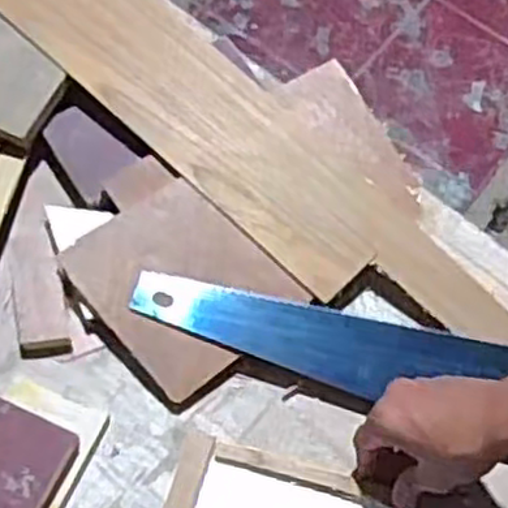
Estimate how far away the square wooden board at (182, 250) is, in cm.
71.3
